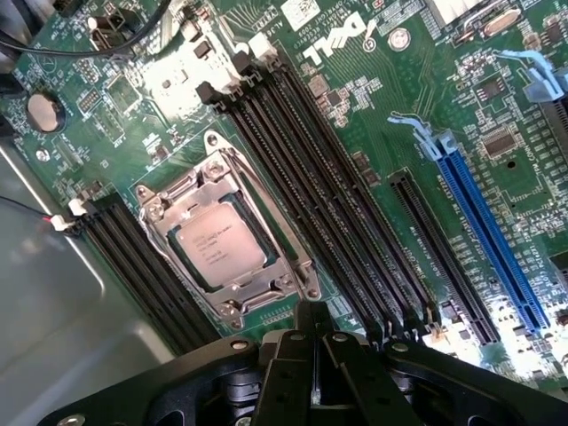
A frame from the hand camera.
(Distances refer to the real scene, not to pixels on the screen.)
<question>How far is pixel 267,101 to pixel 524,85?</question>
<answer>Approximately 10.2 centimetres</answer>
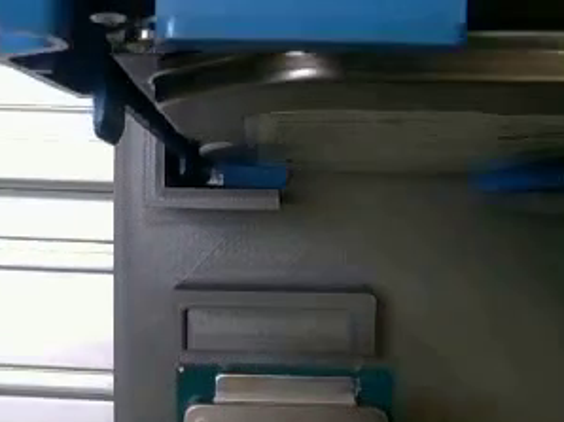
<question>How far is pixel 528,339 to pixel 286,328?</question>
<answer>Approximately 7.0 centimetres</answer>
